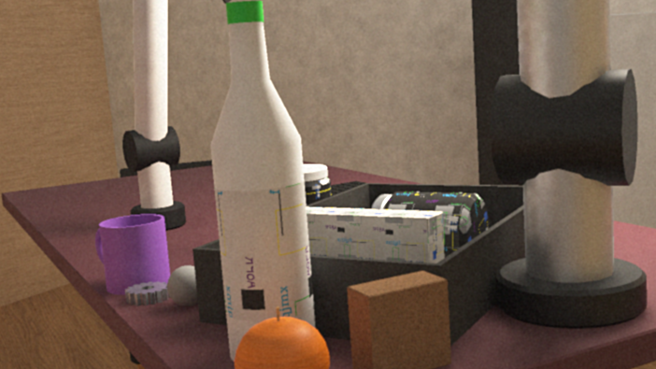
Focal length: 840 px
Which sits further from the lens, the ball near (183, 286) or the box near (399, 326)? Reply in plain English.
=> The ball is farther.
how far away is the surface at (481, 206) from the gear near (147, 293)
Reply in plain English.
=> Around 0.379 m, point to point.
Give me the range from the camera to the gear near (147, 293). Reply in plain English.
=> That's 0.904 m.
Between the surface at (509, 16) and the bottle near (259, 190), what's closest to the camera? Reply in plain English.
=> I'd say the bottle near (259, 190).
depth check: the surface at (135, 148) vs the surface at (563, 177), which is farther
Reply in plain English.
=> That would be the surface at (135, 148).
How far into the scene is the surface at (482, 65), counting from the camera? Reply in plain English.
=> Its depth is about 2.472 m.
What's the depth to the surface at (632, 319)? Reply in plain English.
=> Estimated at 0.748 m.
